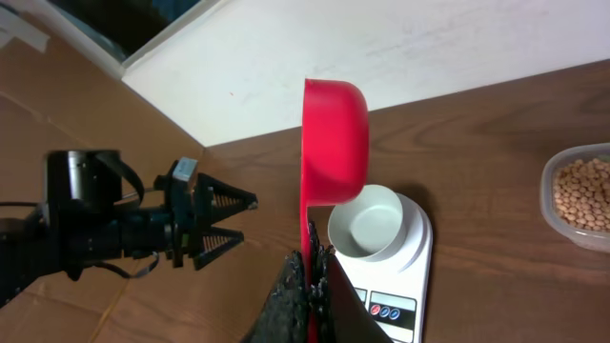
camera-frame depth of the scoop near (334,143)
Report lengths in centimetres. 10.1 centimetres
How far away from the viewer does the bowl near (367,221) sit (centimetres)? 50.0 centimetres
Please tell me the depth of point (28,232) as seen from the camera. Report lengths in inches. 11.3 inches
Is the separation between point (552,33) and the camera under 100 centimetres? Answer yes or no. yes
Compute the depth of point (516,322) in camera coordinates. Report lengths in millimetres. 351 millimetres
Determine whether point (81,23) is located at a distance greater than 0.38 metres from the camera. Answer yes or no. yes
